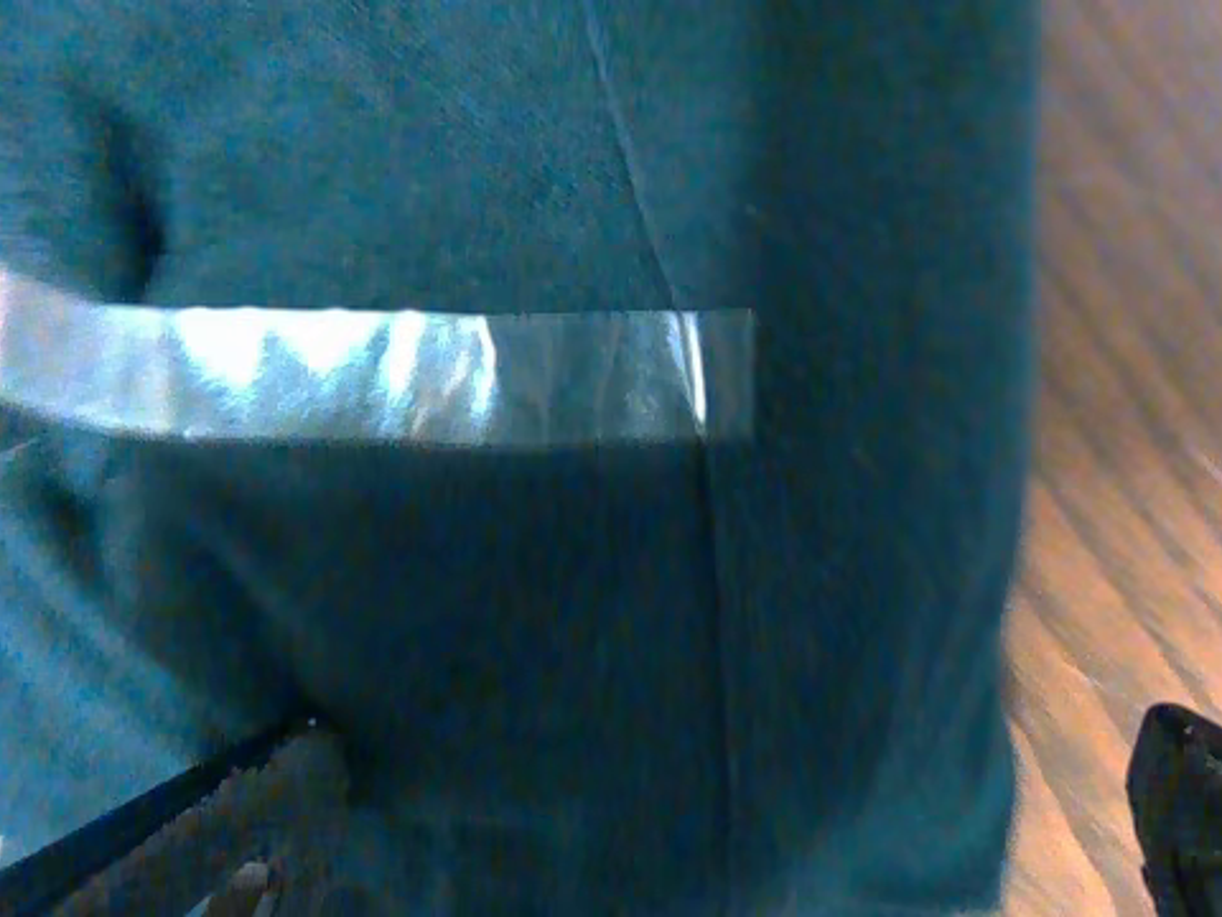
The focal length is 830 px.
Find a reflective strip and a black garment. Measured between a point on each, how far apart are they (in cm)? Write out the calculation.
Reflective strip: at (192, 373), depth ~ 10.1 cm
Black garment: at (640, 650), depth ~ 11.2 cm
Gap across the image ~ 6.5 cm
Depth gap = 11.2 - 10.1 = 1.1 cm
Total distance = sqrt(gap across the image**2 + depth gap**2) = sqrt(6.5**2 + 1.1**2) = 6.6 cm
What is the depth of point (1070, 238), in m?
0.123
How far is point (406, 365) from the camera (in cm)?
10.4
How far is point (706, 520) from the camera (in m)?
0.111
